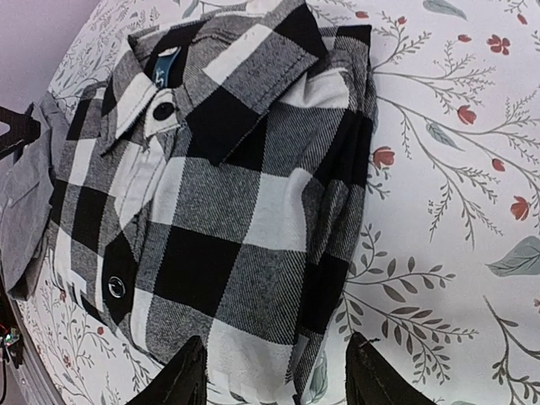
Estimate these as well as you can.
(1) Which of point (x=52, y=106) and point (x=425, y=197) is the camera farther from? Reply in plain English.
Solution: Point (x=52, y=106) is the farther one.
(2) Determine the additional camera distance of point (x=100, y=21) over point (x=81, y=134). [m] Reply in plain English.
Solution: Point (x=100, y=21) is 0.161 meters farther back.
(3) How far away does point (x=374, y=329) sit from the point where this was shot in m? Reply in plain English.
Solution: Estimated at 0.124 meters.
(4) What's the straight distance from point (x=380, y=24) over to point (x=374, y=329) in m? Reply in plain English.
Solution: Close to 0.179 meters.
(5) Identify the one closer to the camera: point (x=321, y=350) or point (x=380, y=24). Reply in plain English.
Solution: The closer one is point (x=321, y=350).
